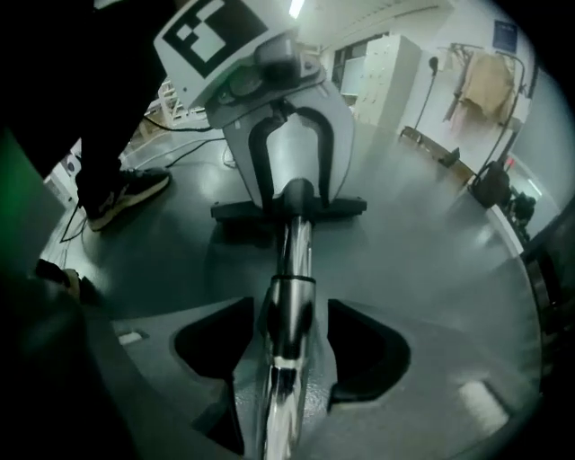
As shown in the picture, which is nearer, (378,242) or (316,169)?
(378,242)

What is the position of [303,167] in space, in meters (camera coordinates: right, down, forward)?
(0.042, -0.186, 0.374)

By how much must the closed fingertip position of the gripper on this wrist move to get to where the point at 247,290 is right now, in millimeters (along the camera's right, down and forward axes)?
(-49, 28, 65)

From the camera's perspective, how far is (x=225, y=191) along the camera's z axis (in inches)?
11.37

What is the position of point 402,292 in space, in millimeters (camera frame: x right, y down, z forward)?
(190, 103, 176)

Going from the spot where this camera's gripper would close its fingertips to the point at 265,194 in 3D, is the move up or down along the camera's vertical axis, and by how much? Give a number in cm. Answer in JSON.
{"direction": "up", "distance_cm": 9.1}

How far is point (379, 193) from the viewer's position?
0.327 m

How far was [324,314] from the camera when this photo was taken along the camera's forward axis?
0.159m

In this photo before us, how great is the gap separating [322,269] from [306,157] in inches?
14.65

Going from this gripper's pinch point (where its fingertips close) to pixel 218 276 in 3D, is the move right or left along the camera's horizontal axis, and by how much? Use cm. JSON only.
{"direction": "left", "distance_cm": 9.5}

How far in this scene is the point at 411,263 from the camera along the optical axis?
0.208m

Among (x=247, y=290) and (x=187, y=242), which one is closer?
(x=247, y=290)

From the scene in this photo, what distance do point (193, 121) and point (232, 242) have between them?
152.6cm

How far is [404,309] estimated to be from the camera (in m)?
0.159

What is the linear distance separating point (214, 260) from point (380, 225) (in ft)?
1.059

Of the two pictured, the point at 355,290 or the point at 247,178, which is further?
the point at 355,290

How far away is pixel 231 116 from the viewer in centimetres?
8.9

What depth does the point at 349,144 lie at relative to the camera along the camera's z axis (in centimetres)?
9.7

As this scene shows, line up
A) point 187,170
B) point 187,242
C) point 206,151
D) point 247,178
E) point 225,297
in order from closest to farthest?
point 247,178 < point 225,297 < point 187,242 < point 187,170 < point 206,151

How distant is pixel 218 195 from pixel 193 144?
51.2 cm

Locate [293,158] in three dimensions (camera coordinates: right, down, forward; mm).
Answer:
(14, -234, 407)

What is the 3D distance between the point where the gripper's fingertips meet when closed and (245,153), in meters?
0.127

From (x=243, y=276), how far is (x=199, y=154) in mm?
504

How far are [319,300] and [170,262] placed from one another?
245 millimetres

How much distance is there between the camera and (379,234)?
9.52 inches

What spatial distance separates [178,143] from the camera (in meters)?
0.562

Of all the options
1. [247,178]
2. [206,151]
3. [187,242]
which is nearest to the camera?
[247,178]
